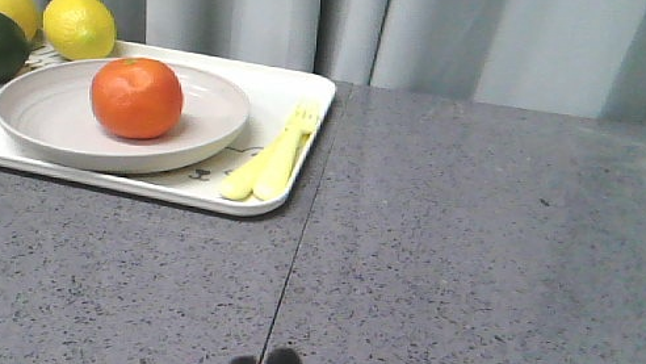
Query: The camera is staying still. Which way should the plate at pixel x=43, y=108 move so it's centred from side to side in the photo?
a. left
b. right
Result: b
Query: Is the orange at pixel x=137, y=92 too wide to fit between gripper fingers that open to 2.9 centimetres?
a. Yes
b. No
Result: a
Query: Which side of the image should the orange at pixel x=137, y=92 move toward to become horizontally centred?
a. right
b. left
Result: a
